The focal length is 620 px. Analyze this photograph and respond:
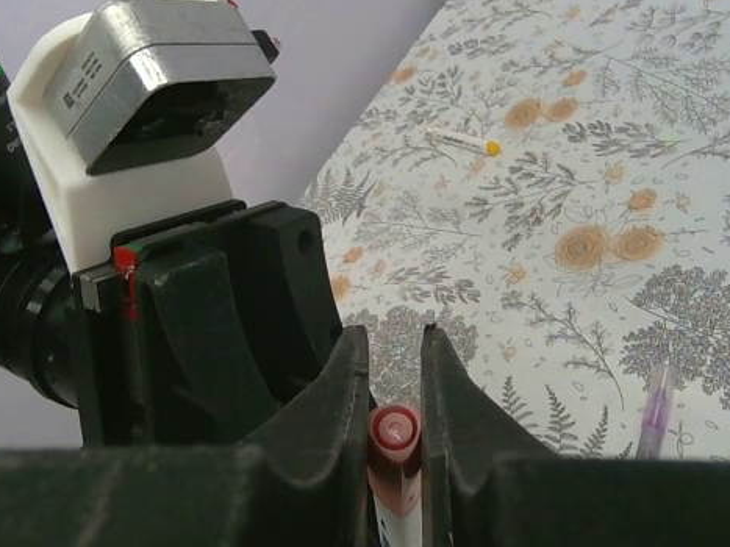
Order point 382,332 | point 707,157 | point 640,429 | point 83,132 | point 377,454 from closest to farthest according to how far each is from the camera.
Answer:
point 377,454 → point 83,132 → point 640,429 → point 707,157 → point 382,332

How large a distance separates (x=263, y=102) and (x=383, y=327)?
1.129ft

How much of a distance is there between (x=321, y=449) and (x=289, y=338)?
0.11 m

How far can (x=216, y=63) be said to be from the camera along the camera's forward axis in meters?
0.15

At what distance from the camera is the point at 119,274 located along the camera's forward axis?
15.8cm

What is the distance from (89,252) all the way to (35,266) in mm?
64

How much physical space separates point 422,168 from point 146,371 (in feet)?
1.60

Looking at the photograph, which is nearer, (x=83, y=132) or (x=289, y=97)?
(x=83, y=132)

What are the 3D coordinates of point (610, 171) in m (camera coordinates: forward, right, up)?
(0.462, 0.190, 0.079)

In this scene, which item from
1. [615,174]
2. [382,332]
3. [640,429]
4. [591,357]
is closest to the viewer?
[640,429]

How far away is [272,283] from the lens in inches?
7.35

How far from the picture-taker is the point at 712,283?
364 millimetres

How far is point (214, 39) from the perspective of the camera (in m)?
0.15

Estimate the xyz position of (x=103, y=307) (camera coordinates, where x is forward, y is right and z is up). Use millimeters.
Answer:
(156, -65, -8)

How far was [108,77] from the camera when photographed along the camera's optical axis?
0.446 ft

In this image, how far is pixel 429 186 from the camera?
1.933ft

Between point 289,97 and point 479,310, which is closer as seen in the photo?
point 479,310

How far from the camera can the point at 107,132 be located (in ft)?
0.46

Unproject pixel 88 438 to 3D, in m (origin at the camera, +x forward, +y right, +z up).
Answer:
(0.177, -0.077, -0.046)

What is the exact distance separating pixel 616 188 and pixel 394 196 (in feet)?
0.76

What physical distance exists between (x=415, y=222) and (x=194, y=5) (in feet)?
1.41

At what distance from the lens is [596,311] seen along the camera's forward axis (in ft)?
1.32

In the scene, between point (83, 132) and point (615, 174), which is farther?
point (615, 174)
